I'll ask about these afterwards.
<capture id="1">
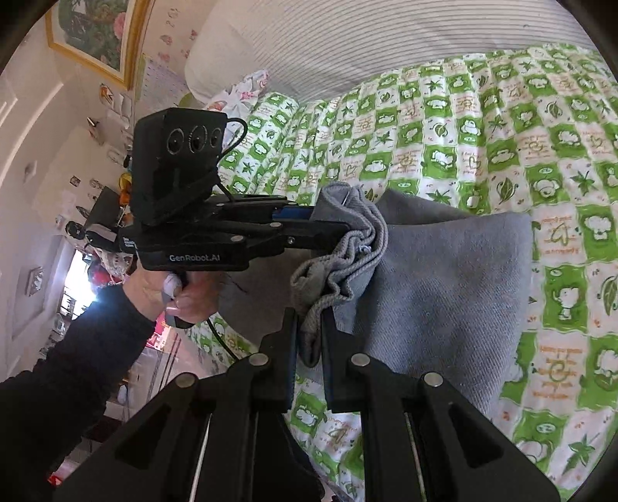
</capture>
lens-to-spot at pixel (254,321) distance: 26.1 centimeters
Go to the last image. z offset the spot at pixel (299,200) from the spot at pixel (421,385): 28.7 centimeters
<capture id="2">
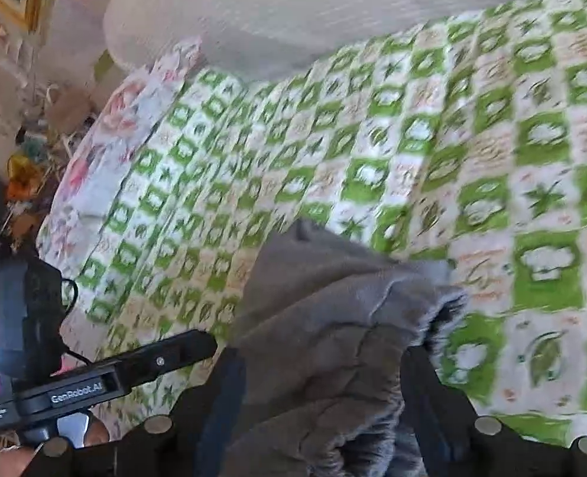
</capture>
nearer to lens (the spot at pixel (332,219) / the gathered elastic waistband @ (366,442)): The gathered elastic waistband @ (366,442)
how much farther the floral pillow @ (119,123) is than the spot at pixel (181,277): 6.7 centimeters
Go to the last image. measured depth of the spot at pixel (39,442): 15.4 centimeters
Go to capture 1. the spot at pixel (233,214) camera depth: 18.8 centimeters
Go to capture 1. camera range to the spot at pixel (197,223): 14.5 centimeters
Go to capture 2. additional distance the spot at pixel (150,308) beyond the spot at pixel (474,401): 31.0 centimeters
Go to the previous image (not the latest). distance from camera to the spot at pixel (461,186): 19.1 centimeters
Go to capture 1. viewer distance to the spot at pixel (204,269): 12.9 centimeters
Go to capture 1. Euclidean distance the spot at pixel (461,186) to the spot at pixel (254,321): 26.5 centimeters
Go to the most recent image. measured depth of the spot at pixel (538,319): 13.7 centimeters
